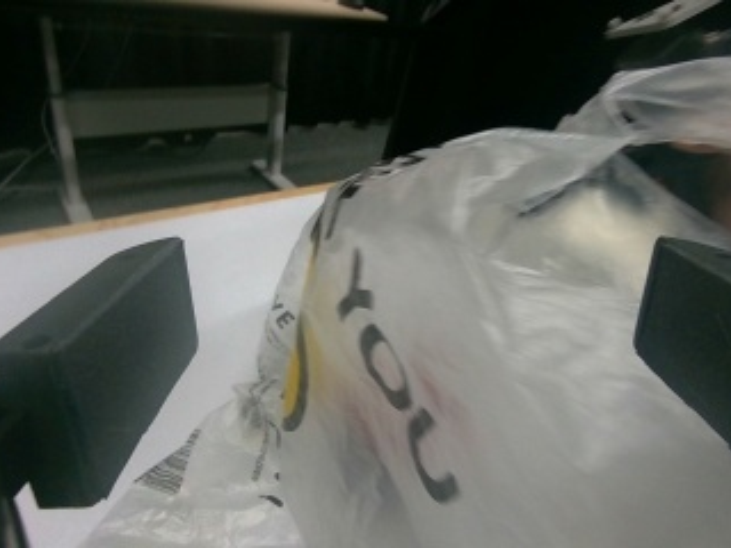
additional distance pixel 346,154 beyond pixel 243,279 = 2.01 m
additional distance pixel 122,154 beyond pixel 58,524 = 1.77 m
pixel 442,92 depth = 1.50 m
